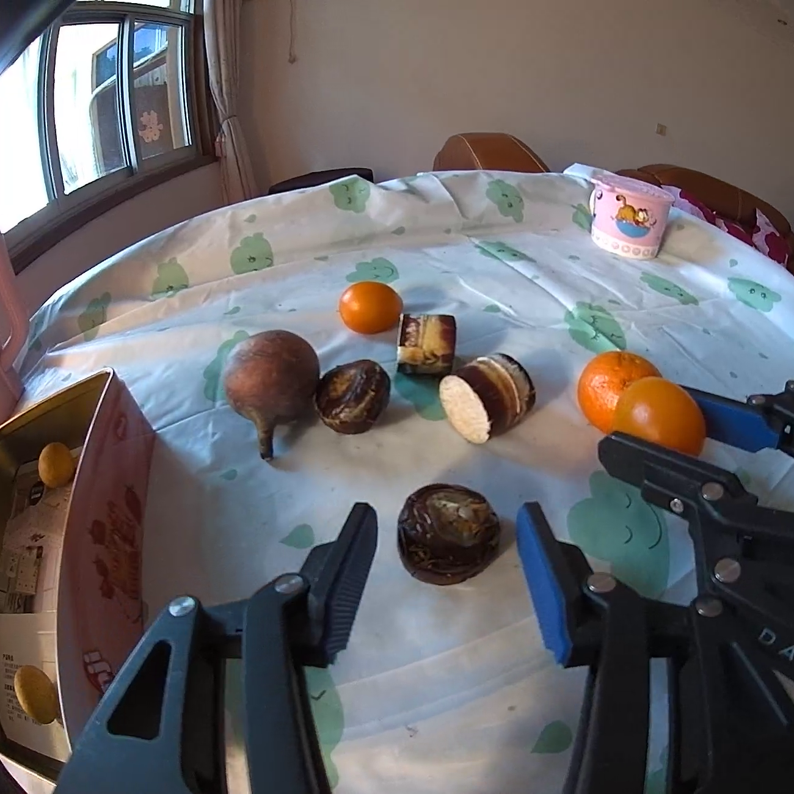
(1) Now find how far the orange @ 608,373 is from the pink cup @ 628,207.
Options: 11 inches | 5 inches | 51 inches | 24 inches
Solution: 11 inches
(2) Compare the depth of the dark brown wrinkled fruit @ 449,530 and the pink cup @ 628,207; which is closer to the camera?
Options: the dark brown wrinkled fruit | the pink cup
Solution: the dark brown wrinkled fruit
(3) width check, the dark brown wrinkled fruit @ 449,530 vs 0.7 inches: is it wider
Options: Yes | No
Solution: Yes
